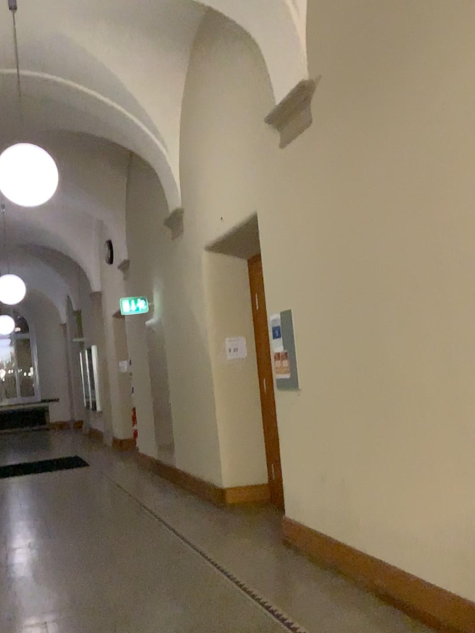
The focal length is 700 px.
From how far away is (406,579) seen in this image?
382cm

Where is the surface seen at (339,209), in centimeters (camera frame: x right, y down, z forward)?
(63, -66, 436)

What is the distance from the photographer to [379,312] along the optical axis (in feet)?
13.1

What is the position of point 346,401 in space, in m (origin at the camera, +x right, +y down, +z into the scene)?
(0.69, 0.54, 4.44)

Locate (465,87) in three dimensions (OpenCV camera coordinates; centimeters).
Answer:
(102, -103, 316)

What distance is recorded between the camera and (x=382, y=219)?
3.89m

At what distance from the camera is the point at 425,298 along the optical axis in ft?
11.7

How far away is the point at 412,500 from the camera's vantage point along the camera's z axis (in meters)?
3.78

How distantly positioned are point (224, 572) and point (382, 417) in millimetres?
1729

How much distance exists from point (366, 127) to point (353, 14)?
667mm

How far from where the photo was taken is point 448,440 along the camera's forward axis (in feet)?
11.3

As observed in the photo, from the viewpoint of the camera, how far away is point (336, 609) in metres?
3.98

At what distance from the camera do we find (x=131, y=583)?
4.80 meters

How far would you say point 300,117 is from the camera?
15.7 feet
